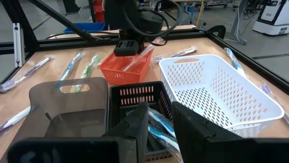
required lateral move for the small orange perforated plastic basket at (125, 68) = left
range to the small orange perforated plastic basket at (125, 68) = 15 inches
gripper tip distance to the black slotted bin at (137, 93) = 8 inches
